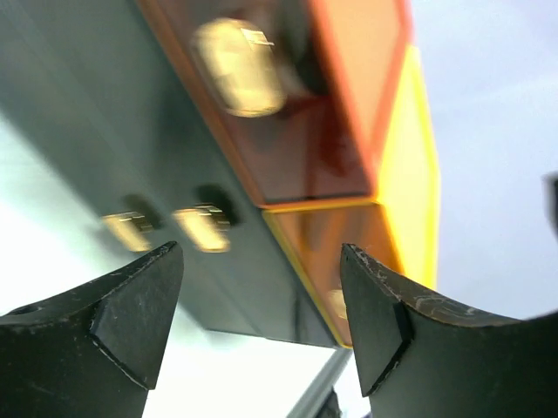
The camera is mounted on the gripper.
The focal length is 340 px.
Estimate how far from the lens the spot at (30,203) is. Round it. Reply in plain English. I'd say 24 cm.
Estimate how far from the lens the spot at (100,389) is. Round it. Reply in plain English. I'd say 8 cm.
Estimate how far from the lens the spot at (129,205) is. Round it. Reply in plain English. I'd say 25 cm.
